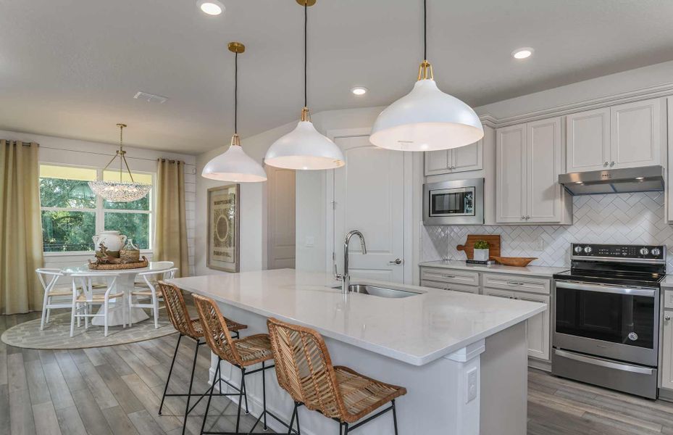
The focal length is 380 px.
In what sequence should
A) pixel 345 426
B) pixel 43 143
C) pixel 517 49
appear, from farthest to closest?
pixel 43 143 → pixel 517 49 → pixel 345 426

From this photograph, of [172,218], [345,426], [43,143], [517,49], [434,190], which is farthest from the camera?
[172,218]

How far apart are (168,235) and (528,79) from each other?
5874 millimetres

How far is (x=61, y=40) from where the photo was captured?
2768 mm

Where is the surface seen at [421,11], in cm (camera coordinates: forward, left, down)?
(238, -53, -128)

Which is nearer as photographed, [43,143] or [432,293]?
[432,293]

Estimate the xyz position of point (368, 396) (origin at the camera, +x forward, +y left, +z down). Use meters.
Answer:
(1.56, -0.13, 0.73)

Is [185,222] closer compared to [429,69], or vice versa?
[429,69]

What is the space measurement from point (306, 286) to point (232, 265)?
3766 millimetres

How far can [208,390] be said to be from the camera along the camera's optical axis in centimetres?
288

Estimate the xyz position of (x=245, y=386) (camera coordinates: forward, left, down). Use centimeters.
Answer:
(269, 64, 119)

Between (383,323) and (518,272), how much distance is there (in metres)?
2.23

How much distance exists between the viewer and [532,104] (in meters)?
3.74

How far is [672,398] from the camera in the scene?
2738mm

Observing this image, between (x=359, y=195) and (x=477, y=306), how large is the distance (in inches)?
96.8

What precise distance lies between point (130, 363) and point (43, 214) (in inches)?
143

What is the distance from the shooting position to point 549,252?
3727 mm

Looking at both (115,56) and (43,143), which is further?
(43,143)

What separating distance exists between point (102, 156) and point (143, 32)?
4.30 metres

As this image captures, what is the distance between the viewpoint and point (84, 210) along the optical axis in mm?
6082

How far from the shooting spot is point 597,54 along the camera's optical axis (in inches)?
114

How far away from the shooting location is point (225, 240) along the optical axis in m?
6.25

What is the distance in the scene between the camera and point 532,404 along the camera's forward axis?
2.71 m
